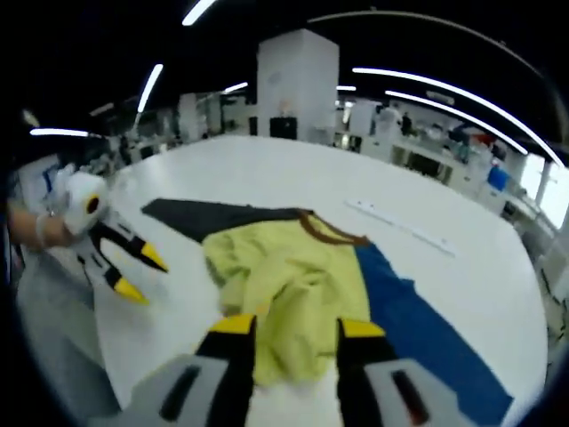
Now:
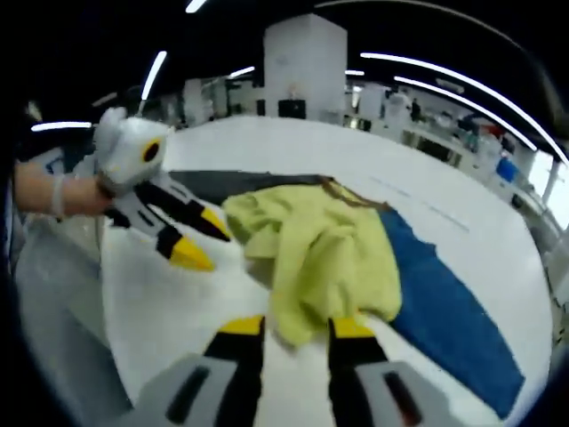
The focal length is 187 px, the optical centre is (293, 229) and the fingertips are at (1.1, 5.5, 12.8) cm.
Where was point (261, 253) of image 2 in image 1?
[233, 299]
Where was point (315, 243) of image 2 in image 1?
[279, 295]
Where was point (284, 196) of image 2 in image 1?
[259, 235]
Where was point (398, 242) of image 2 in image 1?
[373, 281]
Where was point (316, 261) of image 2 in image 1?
[283, 311]
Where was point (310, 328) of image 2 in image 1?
[279, 371]
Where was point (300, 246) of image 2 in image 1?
[267, 295]
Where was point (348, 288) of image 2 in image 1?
[309, 340]
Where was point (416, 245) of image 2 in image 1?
[392, 283]
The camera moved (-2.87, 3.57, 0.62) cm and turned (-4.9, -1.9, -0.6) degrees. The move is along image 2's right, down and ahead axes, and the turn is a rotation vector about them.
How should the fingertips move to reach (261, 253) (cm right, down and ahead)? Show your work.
Match in image 1: (233, 299)
Lens distortion: too large to triangulate
Estimated depth ≈ 19.6 cm
Right of the camera = (x - centre x) × depth / focal length = (261 - 293) × 19.6 / 187 = -3.4 cm
Down from the camera = (y - centre y) × depth / focal length = (253 - 229) × 19.6 / 187 = 2.5 cm
From the fingertips = (right, down, depth) - fingertips = (-3.4, 2.5, 19.6) - (1.1, 5.5, 12.8) = (-4.5, -3.0, 6.8) cm
Would the fingertips close on that exact spot? no
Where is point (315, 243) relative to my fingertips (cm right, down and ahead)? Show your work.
Match in image 1: (279, 295)
Lens distortion: too large to triangulate
Estimated depth ≈ 17.6 cm
Right of the camera = (x - centre x) × depth / focal length = (315 - 293) × 17.6 / 187 = 2.1 cm
Down from the camera = (y - centre y) × depth / focal length = (243 - 229) × 17.6 / 187 = 1.3 cm
From the fingertips = (right, down, depth) - fingertips = (2.1, 1.3, 17.6) - (1.1, 5.5, 12.8) = (1.0, -4.2, 4.8) cm
Would the fingertips close on that exact spot? no
